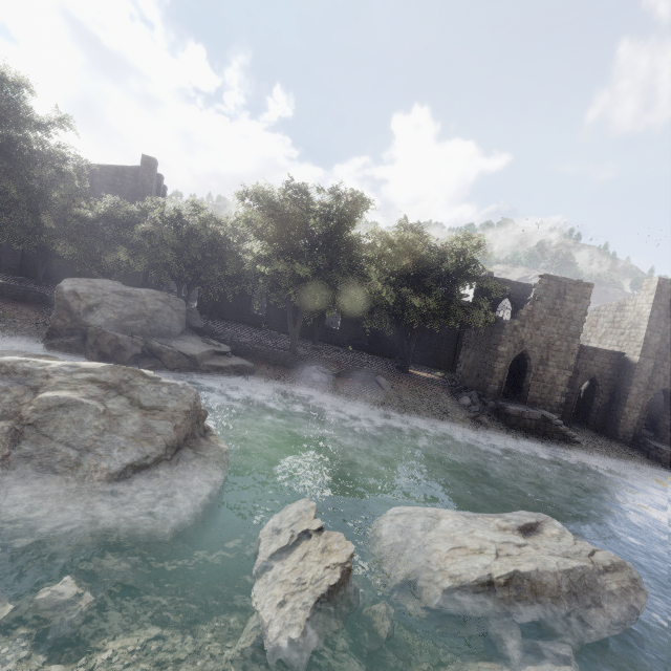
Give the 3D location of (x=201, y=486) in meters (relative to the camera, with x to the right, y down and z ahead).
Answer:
(-3.39, 3.84, 8.50)

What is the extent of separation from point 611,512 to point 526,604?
1232 centimetres

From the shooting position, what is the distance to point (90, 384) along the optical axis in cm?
871

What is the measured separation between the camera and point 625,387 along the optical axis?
25969 mm

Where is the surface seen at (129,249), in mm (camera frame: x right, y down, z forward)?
(-12195, -5120, 19859)

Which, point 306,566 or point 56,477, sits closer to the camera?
point 306,566

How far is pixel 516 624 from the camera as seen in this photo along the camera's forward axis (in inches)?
282

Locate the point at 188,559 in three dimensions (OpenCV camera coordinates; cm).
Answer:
(-342, 519, 778)

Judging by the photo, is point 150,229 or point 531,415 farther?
point 531,415

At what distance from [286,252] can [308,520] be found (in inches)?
657

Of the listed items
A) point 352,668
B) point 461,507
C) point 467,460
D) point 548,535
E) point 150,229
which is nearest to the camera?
point 352,668

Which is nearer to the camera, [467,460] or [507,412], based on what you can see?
[467,460]

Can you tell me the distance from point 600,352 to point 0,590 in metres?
33.9

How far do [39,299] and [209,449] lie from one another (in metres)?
18.0

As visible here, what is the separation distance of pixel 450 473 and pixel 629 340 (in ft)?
71.4

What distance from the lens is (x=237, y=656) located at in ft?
19.2

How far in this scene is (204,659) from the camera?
5750 mm

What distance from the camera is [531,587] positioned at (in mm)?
7379

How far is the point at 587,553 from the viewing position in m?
9.14

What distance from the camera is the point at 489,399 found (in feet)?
81.9

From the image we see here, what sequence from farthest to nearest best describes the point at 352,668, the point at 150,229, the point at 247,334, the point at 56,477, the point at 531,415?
the point at 247,334 > the point at 531,415 > the point at 150,229 > the point at 56,477 > the point at 352,668

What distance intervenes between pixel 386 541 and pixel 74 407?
8.48 m

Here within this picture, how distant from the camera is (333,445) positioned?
50.2 feet
